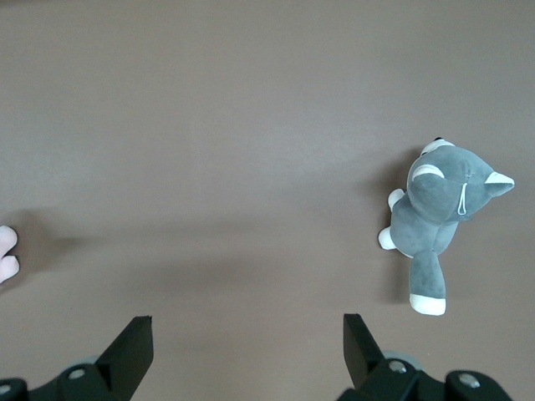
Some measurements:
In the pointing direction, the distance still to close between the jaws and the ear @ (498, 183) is 0.283 m.
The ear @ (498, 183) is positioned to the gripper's right.
